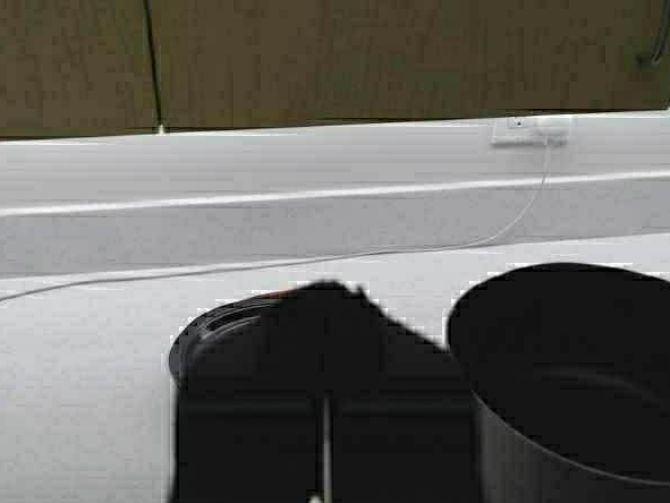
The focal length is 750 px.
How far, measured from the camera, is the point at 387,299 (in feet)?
3.056

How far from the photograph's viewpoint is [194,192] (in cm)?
98.2

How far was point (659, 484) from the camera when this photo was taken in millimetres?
504

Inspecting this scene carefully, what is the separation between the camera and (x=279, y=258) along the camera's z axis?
3.354 ft

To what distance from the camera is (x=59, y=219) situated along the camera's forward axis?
0.959 metres

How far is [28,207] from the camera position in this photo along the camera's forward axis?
0.962 m
